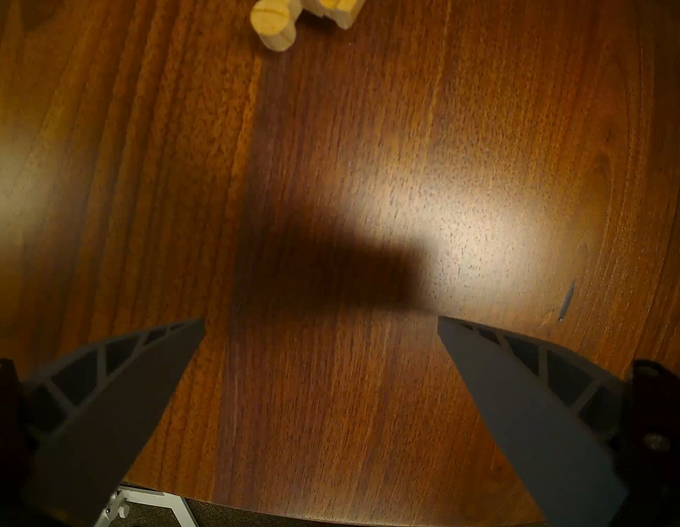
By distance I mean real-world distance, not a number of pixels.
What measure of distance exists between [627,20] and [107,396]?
222 millimetres

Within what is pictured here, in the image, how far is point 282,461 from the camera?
159 millimetres

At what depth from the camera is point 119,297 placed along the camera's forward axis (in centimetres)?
13.7

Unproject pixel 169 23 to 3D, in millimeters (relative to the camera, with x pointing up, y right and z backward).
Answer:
(91, -65, -111)

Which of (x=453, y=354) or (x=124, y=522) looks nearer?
(x=453, y=354)

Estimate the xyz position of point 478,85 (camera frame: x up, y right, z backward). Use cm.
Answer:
(6.6, 5.3, -12.0)

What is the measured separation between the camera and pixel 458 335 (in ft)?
0.329

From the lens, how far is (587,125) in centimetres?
12.5

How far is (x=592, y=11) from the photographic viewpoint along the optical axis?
0.113 m

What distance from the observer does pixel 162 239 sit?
0.131 meters

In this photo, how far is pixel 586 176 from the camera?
0.130 m

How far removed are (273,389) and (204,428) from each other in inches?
1.59

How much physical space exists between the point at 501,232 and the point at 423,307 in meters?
0.043

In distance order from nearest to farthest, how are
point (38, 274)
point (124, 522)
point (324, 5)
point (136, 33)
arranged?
1. point (324, 5)
2. point (136, 33)
3. point (38, 274)
4. point (124, 522)

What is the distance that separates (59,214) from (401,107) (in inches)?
5.79

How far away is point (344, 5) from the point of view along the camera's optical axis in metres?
0.087

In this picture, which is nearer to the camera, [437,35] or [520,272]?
[437,35]

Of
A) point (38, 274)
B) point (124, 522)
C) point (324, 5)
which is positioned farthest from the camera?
point (124, 522)

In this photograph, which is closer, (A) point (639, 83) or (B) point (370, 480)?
(A) point (639, 83)

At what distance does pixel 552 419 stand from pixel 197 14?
164mm

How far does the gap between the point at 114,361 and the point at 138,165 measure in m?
0.084

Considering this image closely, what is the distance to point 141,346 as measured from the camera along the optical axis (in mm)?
76

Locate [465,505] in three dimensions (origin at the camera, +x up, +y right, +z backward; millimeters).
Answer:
(-127, 66, -170)
